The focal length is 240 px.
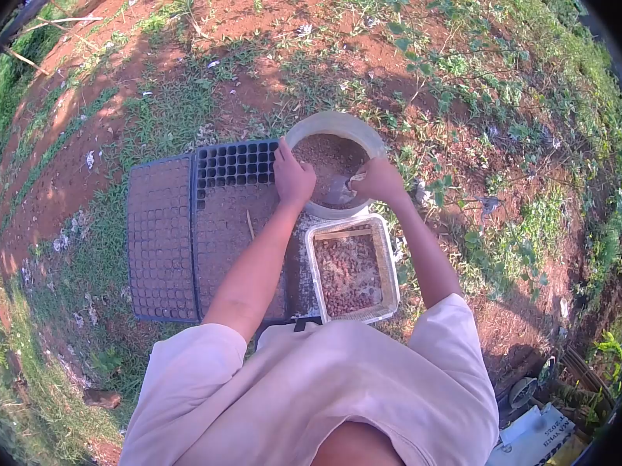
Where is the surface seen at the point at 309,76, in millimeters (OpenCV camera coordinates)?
(3, -1072, 1384)

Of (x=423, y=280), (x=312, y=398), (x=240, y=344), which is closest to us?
(x=312, y=398)

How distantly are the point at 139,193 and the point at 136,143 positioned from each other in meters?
1.101

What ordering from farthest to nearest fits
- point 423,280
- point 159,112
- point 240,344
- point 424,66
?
1. point 159,112
2. point 424,66
3. point 423,280
4. point 240,344

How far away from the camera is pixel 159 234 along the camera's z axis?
0.637 meters

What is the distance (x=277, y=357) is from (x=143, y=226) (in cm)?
62.6

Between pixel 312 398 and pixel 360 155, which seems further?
pixel 360 155

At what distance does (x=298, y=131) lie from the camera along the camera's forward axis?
1.756 ft

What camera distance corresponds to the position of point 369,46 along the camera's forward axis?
138.4 centimetres

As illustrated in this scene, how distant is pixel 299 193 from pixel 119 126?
1787 millimetres

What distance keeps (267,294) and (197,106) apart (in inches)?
63.11

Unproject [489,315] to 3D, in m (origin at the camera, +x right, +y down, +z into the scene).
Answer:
(1.458, 0.660, 1.440)

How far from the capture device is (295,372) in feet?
0.854

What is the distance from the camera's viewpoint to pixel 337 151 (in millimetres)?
668

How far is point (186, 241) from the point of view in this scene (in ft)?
2.102

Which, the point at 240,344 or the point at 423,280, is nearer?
the point at 240,344

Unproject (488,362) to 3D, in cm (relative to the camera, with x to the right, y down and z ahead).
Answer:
(152.1, 108.7, 137.5)

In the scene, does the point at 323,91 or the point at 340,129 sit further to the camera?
the point at 323,91

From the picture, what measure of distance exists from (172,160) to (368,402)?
0.791 metres

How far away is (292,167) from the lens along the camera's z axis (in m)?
0.470

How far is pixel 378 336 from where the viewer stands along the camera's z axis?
35.1 centimetres

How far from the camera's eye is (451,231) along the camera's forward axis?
1.335m

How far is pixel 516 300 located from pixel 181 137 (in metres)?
2.955
